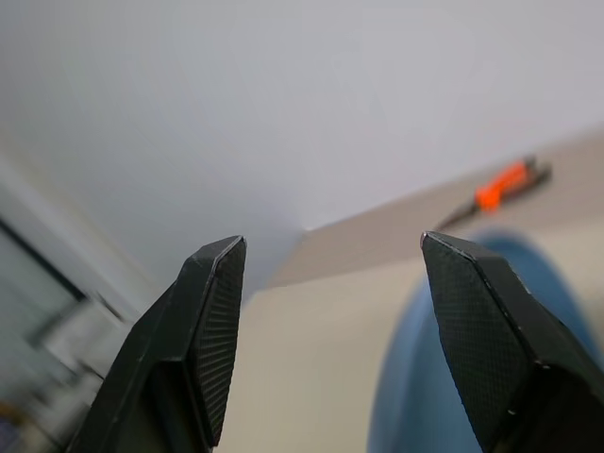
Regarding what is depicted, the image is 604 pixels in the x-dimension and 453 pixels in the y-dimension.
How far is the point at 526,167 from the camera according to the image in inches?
20.20

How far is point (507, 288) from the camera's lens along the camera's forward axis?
0.221 ft

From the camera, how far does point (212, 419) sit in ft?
0.220

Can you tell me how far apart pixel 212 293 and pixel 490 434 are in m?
0.057

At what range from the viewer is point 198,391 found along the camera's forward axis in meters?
0.061

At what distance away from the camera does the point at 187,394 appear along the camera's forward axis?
6.1cm

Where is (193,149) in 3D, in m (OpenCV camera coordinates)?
(-0.243, -0.181, 0.877)

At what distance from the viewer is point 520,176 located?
19.90 inches

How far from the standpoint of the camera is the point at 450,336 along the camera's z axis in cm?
8.6

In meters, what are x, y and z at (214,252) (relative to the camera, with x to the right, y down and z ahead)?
(-0.018, 0.006, 0.081)

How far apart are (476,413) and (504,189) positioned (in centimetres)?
50.7

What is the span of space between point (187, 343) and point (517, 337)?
53 millimetres

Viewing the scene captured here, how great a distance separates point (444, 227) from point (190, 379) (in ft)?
1.689

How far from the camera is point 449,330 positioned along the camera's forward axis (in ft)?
0.283

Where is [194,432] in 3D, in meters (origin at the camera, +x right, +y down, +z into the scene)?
(-0.018, 0.036, 0.065)

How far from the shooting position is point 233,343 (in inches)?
3.28
